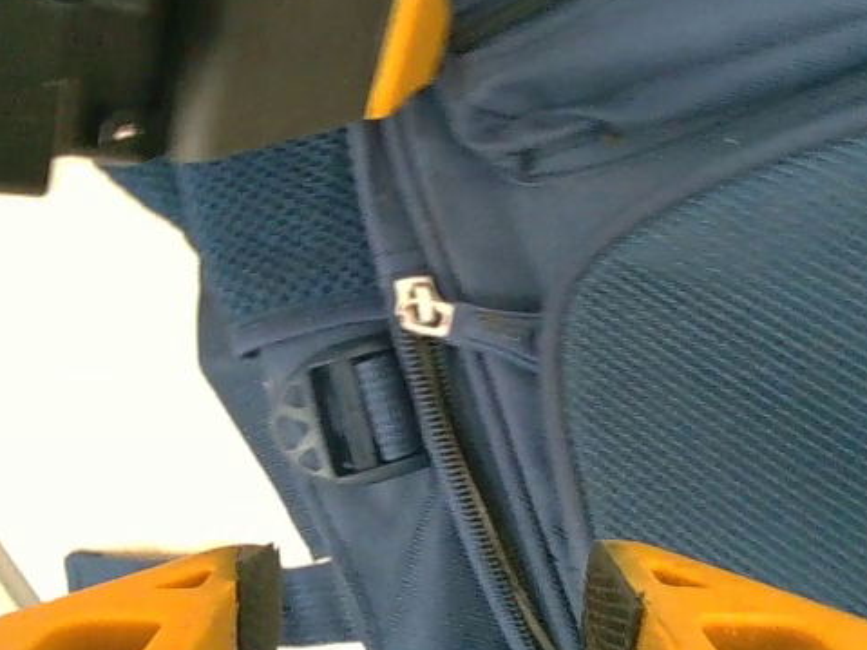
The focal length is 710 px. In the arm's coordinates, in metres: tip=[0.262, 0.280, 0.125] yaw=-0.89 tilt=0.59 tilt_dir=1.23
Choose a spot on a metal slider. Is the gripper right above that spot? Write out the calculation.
Metal slider: pixel (426, 310)
Where the gripper would land: (531, 501)
Gap right in the image ≈ -0.021 m
Gap up in the image ≈ 0.040 m
Image right, in the arm's axes = (cos(yaw), sin(yaw)) = (cos(-0.89), sin(-0.89)) = (0.629, -0.777)
Image up, in the arm's axes = (-sin(yaw), cos(yaw)) = (0.777, 0.629)
Move = gap right × image right + gap up × image up = -0.021 × (0.629, -0.777) + 0.040 × (0.777, 0.629) = (0.018, 0.041) m
Goal = tip + move = (0.262, 0.280) + (0.018, 0.041) = (0.280, 0.321) m
Length of the move = √(0.018² + 0.041²) = 0.045 m
Lined up (within 0.02 m)? 0.045 ≥ 0.02, so no
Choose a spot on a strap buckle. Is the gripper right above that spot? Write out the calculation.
Strap buckle: pixel (337, 420)
Where the gripper would land: (531, 501)
Gap right in the image ≈ -0.048 m
Gap up in the image ≈ 0.014 m
Image right, in the arm's axes = (cos(yaw), sin(yaw)) = (cos(-0.89), sin(-0.89)) = (0.629, -0.777)
Image up, in the arm's axes = (-sin(yaw), cos(yaw)) = (0.777, 0.629)
Move = gap right × image right + gap up × image up = -0.048 × (0.629, -0.777) + 0.014 × (0.777, 0.629) = (-0.019, 0.046) m
Goal = tip + move = (0.262, 0.280) + (-0.019, 0.046) = (0.243, 0.326) m
Length of the move = √((-0.019)² + 0.046²) = 0.050 m
Lined up (within 0.02 m)? 0.050 ≥ 0.02, so no
